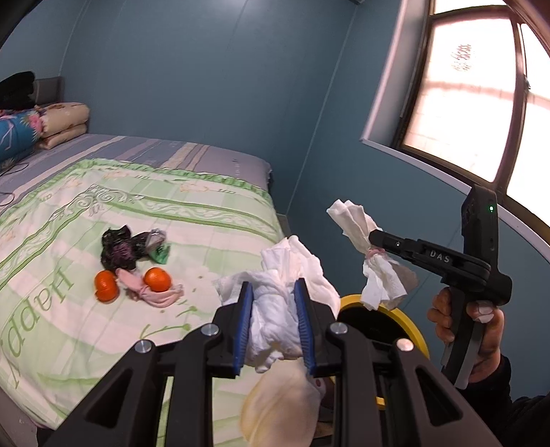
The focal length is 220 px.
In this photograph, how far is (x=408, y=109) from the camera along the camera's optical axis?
2.714 ft

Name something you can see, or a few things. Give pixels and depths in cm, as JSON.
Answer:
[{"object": "crumpled wad", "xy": [290, 276], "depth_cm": 12.0}]

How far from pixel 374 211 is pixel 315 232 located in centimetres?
55.7

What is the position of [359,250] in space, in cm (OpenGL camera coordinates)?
(10.5, -3.3, -25.9)

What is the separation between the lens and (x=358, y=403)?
0.040 metres

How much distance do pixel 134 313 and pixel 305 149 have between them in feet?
5.640

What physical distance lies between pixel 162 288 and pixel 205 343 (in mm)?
330

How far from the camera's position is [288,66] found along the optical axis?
1.410 meters

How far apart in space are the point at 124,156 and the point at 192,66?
92.1cm

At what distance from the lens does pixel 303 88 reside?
4.936 feet

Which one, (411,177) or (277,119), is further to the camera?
(277,119)

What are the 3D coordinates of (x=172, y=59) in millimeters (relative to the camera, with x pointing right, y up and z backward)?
(-813, 1334, -1263)

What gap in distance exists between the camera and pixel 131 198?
605mm

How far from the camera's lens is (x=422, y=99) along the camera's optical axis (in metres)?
0.745

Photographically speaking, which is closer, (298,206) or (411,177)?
(411,177)

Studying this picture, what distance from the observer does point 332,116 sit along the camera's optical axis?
1.378 meters

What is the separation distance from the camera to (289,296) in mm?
111

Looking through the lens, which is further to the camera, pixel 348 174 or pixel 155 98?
pixel 155 98
